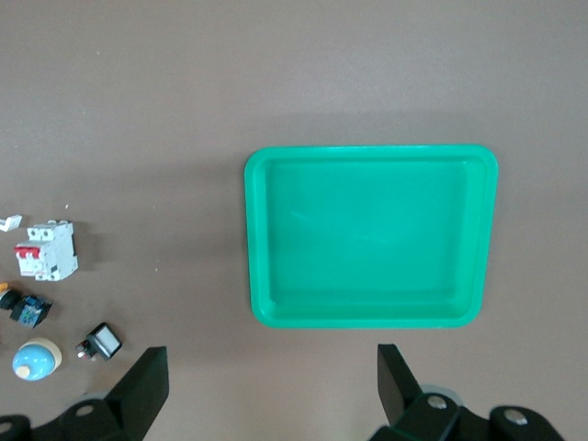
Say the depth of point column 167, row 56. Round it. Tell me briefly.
Seen from the camera, point column 167, row 56 lies at a depth of 46 cm.
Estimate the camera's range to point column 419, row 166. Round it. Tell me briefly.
The depth of point column 419, row 166 is 49 cm.
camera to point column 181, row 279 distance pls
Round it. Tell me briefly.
The depth of point column 181, row 279 is 54 cm.
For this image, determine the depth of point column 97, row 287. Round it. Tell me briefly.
The z-distance from the camera to point column 97, row 287 is 55 cm.
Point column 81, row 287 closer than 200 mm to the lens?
no
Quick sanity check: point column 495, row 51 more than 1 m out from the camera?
no
